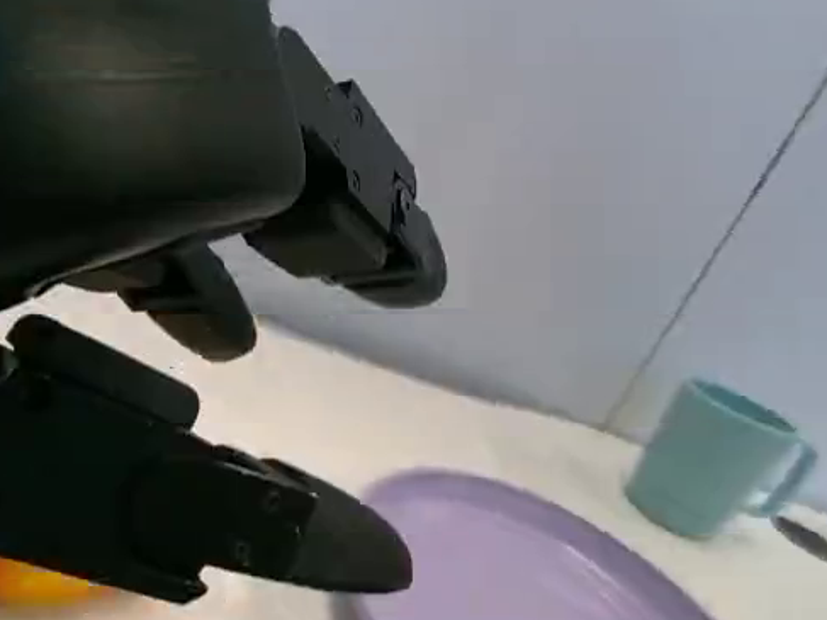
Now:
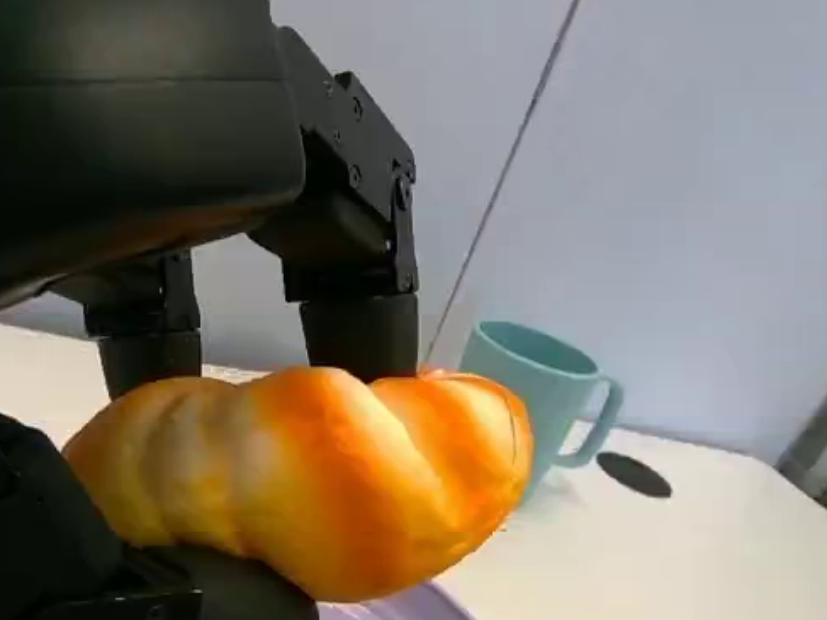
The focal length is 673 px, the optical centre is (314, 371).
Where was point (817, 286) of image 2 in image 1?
out of view
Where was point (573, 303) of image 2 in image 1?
[761, 379]
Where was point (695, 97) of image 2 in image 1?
out of view
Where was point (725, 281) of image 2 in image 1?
out of view
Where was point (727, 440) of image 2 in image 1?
out of view
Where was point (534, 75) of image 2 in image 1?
[757, 183]
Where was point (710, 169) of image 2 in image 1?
out of view
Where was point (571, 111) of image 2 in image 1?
[786, 215]
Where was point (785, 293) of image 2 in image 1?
out of view
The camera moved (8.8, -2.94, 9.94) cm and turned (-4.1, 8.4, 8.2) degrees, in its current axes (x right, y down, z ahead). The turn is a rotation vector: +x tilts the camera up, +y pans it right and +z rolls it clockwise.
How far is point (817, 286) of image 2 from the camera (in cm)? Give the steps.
Match in image 1: out of view, so can't triangulate
Estimated depth: about 47.1 cm
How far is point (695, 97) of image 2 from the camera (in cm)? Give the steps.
Match in image 1: out of view, so can't triangulate
Estimated depth: about 40.6 cm
